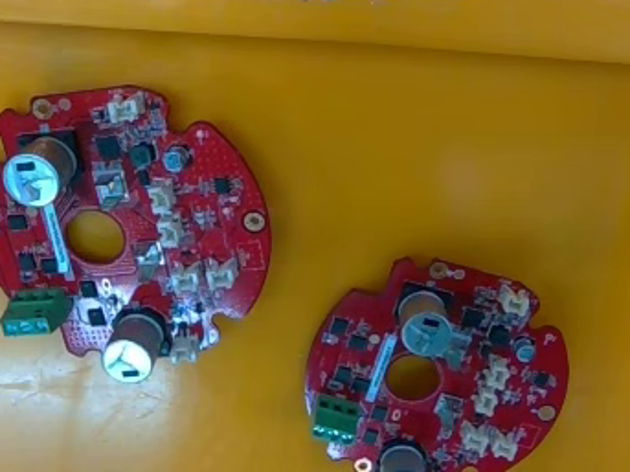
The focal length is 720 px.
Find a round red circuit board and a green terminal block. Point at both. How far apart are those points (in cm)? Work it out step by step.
Round red circuit board: at (496, 388), depth ≈ 24.9 cm
Green terminal block: at (33, 311), depth ≈ 22.0 cm
Gap in the image plane ≈ 15.3 cm
Depth gap = 24.9 − 22.0 = 2.9 cm
Distance = √(gap in the image plane² + depth gap²) = √(15.3² + 2.9²) = 15.6 cm
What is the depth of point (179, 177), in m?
0.212
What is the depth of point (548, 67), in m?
0.227
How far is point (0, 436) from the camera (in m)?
0.256
